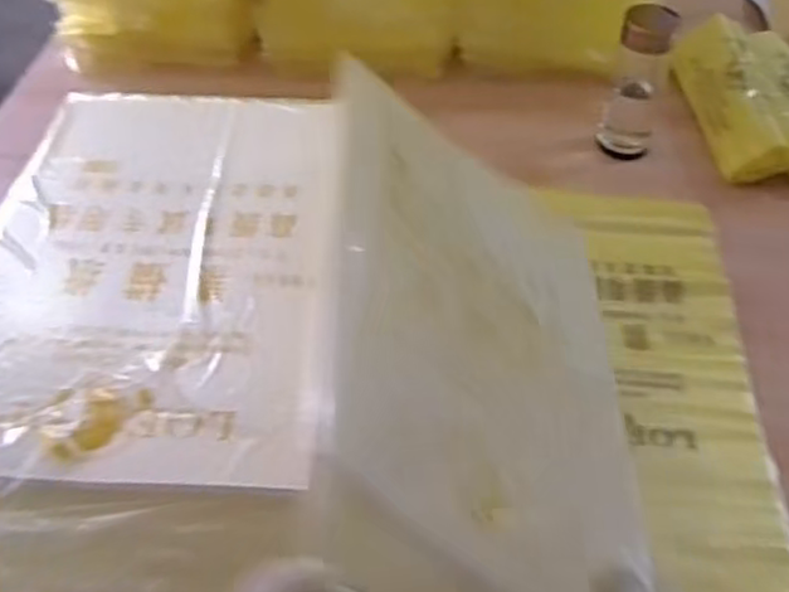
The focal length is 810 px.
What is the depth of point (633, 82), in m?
0.97
